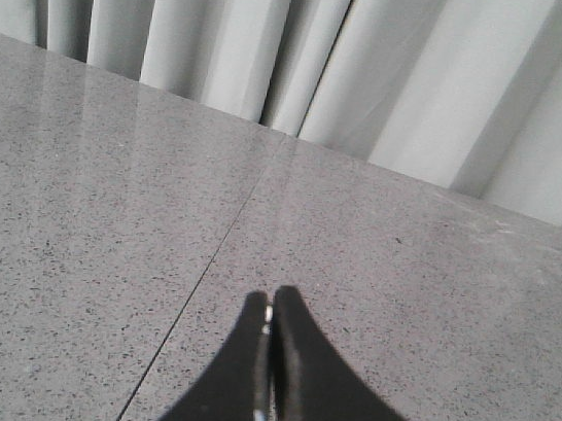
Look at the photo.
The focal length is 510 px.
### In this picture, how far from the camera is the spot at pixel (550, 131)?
699 millimetres.

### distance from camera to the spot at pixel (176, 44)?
716 millimetres.

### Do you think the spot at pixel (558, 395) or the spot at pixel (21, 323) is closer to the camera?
The spot at pixel (21, 323).

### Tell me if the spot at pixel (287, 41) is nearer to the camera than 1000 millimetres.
Yes.

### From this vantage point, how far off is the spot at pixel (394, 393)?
370 millimetres.

